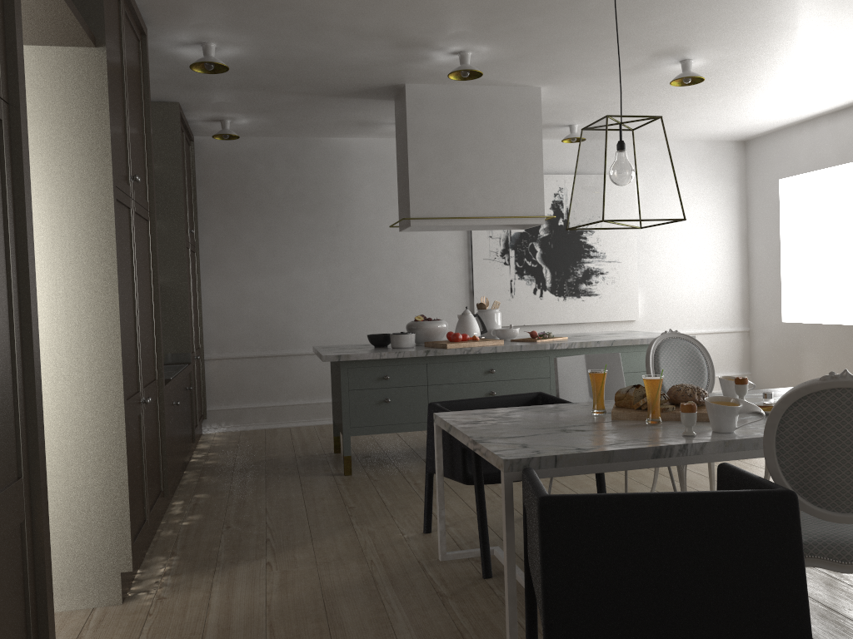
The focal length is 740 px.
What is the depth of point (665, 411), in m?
2.655
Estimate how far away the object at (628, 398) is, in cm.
269.2
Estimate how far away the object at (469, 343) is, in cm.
456.2
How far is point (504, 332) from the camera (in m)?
4.859
